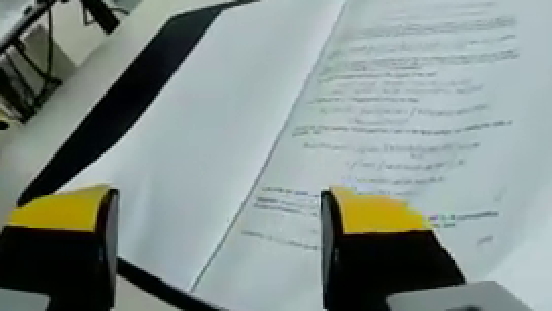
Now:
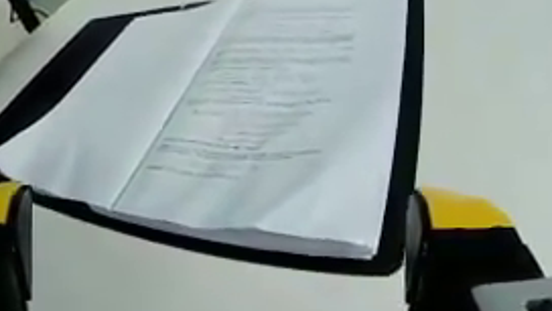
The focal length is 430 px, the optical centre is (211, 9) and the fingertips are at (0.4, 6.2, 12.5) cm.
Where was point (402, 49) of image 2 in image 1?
out of view
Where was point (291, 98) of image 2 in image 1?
[442, 117]
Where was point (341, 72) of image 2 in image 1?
[507, 70]
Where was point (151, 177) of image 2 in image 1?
[248, 246]
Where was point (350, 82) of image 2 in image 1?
[522, 84]
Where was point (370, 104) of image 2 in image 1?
out of view
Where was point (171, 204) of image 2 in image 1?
[278, 290]
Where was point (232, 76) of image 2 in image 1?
[354, 88]
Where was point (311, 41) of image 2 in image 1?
[458, 30]
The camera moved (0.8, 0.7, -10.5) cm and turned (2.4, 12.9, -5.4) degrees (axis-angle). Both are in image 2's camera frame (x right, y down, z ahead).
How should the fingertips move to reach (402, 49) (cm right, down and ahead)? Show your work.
In image 1: out of view, so can't triangulate
Depth by eye ≈ 31.8 cm
Right of the camera ≈ 15.3 cm
Down from the camera ≈ 3.2 cm
Offset = (right, down, depth) − fingertips = (15.3, 3.2, 31.8) − (0.4, 6.2, 12.5) = (14.9, -3.0, 19.3) cm
Between the fingers? no
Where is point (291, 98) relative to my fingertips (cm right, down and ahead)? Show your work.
In image 1: (442, 117)
Lens distortion: too large to triangulate
Depth by eye ≈ 31.9 cm
Right of the camera ≈ 6.1 cm
Down from the camera ≈ 6.8 cm
Offset = (right, down, depth) − fingertips = (6.1, 6.8, 31.9) − (0.4, 6.2, 12.5) = (5.7, 0.6, 19.4) cm
Between the fingers? no
